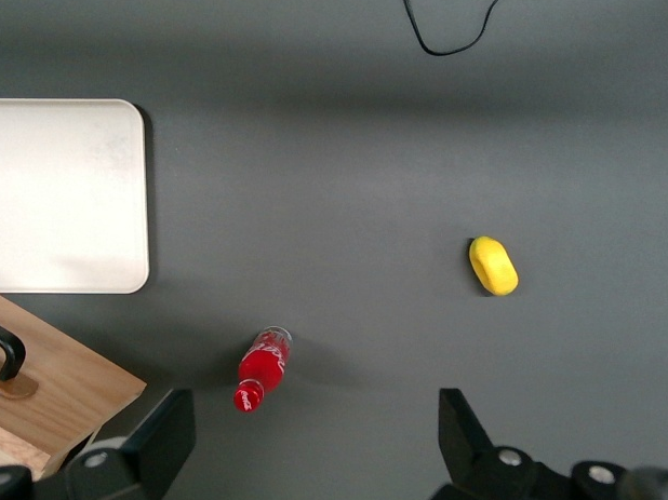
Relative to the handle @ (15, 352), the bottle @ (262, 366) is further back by 6 inches.
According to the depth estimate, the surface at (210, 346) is 24 inches from the camera.
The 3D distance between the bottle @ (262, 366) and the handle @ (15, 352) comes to 9 inches.
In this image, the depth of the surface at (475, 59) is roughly 23 inches.
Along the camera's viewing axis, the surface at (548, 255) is 24 inches out.
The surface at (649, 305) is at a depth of 24 inches.
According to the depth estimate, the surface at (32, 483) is 4 inches from the camera.
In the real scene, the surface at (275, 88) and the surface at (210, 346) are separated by 15 inches, point to point.
